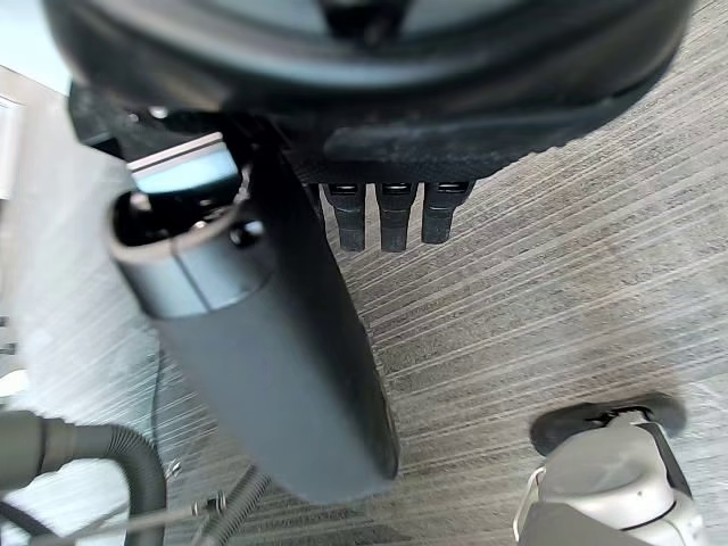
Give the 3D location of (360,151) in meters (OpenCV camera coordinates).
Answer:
(-0.002, -0.023, 0.062)

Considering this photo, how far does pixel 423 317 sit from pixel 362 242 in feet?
1.73

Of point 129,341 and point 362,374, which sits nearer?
point 362,374

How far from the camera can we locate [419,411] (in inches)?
26.02

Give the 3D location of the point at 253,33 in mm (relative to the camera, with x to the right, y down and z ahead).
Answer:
(-13, -28, 39)

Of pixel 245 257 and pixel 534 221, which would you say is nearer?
pixel 245 257

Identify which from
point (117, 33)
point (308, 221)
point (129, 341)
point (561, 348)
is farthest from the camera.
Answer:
point (129, 341)

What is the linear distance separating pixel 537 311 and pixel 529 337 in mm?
46

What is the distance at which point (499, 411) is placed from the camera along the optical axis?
0.59 m

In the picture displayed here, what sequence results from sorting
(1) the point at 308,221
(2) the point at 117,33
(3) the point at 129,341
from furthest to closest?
(3) the point at 129,341 > (1) the point at 308,221 > (2) the point at 117,33

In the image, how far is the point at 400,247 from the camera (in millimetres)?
184

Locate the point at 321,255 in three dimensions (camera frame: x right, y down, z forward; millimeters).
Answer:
(-10, -4, 67)

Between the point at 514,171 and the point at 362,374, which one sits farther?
the point at 514,171

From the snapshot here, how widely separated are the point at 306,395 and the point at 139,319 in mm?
1317

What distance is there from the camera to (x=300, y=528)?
748 millimetres

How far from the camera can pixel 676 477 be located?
28.5cm

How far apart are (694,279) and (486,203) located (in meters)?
0.33

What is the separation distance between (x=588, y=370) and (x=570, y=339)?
0.05m

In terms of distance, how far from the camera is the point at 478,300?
0.63 meters

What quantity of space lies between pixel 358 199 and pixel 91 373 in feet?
5.01

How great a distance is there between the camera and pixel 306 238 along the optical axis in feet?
0.21

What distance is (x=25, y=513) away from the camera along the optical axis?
413 millimetres

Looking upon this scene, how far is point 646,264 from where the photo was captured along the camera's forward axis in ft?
1.69
